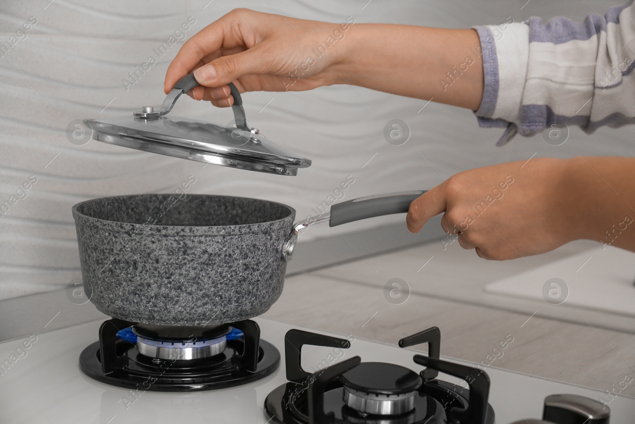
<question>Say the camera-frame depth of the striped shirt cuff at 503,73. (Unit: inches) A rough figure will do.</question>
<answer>30in</answer>
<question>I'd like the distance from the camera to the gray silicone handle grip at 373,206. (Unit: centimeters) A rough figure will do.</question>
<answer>64cm</answer>
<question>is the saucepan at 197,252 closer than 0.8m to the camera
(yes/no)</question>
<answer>Yes</answer>
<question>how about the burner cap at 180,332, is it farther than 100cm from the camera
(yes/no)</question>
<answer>No</answer>
